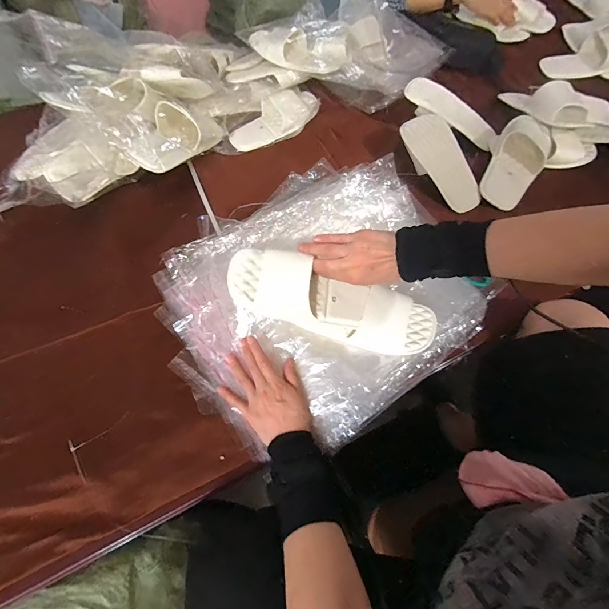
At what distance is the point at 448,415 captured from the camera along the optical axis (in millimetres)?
772

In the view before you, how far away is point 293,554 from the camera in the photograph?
1.071 feet

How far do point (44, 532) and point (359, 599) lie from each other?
0.401m

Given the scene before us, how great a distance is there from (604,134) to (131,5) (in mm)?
2436

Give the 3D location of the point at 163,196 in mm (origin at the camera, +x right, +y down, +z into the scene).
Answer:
(-306, -233, 698)

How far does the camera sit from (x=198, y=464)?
45.7 centimetres

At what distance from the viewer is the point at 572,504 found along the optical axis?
26.0 cm

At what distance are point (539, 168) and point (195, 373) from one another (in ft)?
2.674

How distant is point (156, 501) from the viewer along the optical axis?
43.9 centimetres

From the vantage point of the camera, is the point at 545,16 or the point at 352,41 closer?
the point at 352,41

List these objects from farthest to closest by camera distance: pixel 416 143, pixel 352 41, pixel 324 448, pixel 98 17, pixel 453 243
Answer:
pixel 98 17, pixel 352 41, pixel 416 143, pixel 324 448, pixel 453 243

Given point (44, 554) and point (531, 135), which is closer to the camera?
point (44, 554)

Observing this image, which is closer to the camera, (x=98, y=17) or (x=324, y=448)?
(x=324, y=448)

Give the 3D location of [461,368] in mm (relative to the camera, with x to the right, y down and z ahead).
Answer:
(397, 161, 814)

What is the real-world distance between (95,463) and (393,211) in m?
0.592

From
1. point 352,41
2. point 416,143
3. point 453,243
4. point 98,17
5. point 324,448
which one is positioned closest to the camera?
point 453,243

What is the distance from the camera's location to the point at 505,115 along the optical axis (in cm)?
80.8

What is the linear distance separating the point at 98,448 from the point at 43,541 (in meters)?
0.115

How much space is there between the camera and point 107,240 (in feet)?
2.177

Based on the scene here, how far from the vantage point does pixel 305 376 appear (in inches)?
19.58

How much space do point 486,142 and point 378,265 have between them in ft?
1.788

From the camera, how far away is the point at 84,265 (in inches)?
25.06

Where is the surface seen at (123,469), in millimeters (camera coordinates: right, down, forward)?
(-253, 230, 450)
